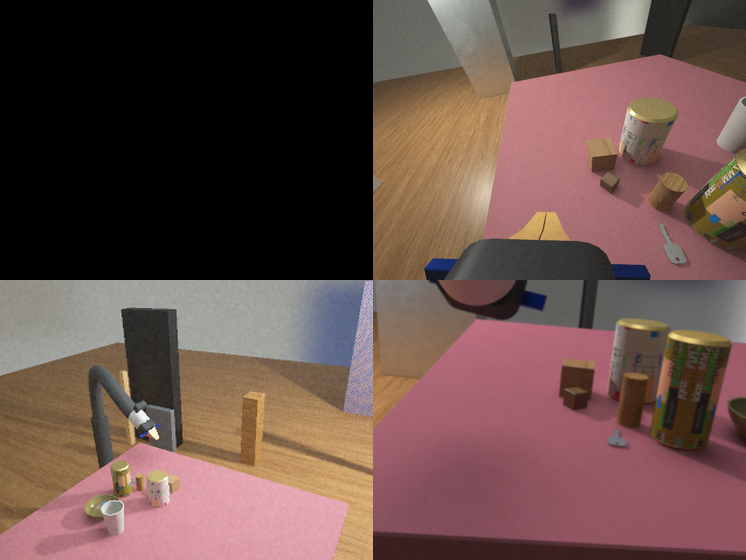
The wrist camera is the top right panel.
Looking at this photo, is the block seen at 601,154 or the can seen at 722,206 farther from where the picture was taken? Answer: The block.
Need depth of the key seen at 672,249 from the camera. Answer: 19.2 centimeters.
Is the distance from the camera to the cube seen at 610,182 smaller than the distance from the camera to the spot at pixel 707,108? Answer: Yes.
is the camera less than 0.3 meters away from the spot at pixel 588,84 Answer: No.
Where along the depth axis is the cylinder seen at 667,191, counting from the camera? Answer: 19.6 centimeters.
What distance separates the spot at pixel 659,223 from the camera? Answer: 21.6 centimeters.
